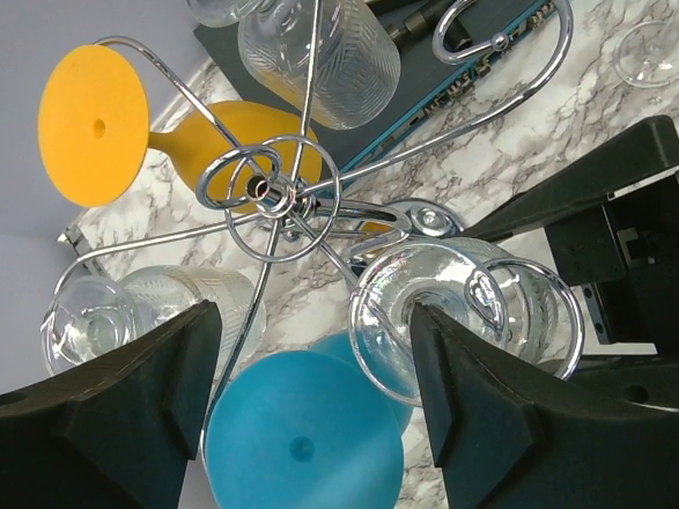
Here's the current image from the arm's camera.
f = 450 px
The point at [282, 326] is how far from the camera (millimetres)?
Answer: approximately 541 mm
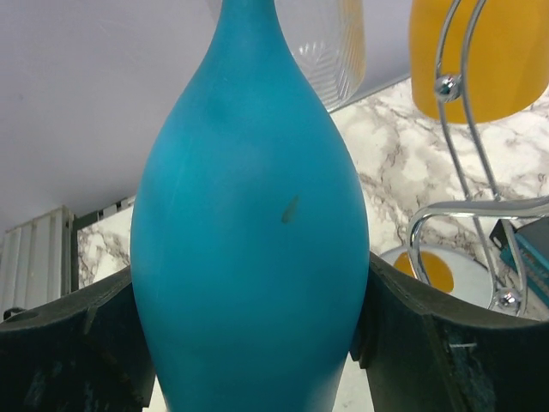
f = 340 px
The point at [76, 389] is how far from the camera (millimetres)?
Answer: approximately 72 mm
